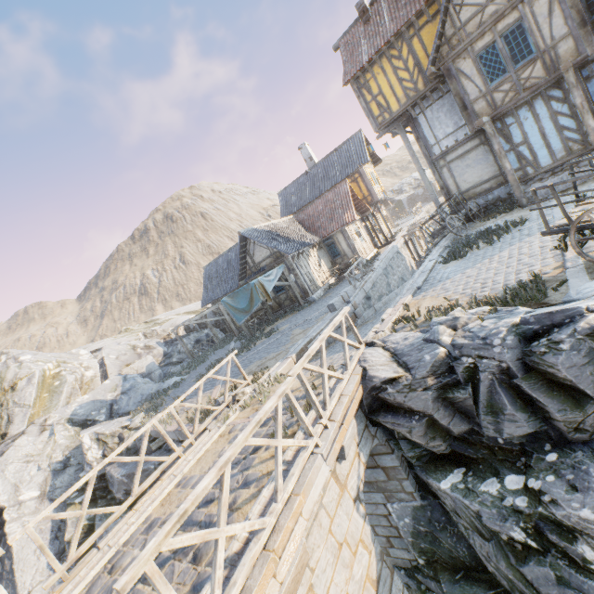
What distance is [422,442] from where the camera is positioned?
5.86 meters

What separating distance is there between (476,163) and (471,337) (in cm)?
1376

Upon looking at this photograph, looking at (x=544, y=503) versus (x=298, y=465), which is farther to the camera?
(x=544, y=503)

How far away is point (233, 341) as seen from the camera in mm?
22219

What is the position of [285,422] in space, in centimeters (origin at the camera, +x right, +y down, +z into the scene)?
(-24, 263, 621)

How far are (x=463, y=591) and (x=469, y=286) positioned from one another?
682 cm

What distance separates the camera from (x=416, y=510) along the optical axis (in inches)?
278

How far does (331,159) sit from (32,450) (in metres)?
29.3

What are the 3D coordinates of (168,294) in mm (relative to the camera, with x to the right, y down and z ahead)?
(-34084, -615, 78750)

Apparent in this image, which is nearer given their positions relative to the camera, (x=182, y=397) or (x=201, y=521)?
(x=201, y=521)

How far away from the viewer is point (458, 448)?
6207 millimetres

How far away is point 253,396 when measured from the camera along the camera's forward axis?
8586 mm

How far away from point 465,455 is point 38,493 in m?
18.3

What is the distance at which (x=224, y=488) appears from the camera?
3.30 meters

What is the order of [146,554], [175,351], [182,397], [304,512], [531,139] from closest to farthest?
[146,554], [304,512], [182,397], [531,139], [175,351]

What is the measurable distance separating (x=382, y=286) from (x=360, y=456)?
43.4 feet

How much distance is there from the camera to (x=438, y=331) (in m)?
5.87

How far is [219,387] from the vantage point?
1196cm

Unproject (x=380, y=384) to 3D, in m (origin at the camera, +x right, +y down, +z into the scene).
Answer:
(1.70, 1.79, 6.08)

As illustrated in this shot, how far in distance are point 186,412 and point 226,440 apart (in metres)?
4.64

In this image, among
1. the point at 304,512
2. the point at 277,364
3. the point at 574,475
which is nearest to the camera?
the point at 304,512

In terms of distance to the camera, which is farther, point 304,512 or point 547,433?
point 547,433

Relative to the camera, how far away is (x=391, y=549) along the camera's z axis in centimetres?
805
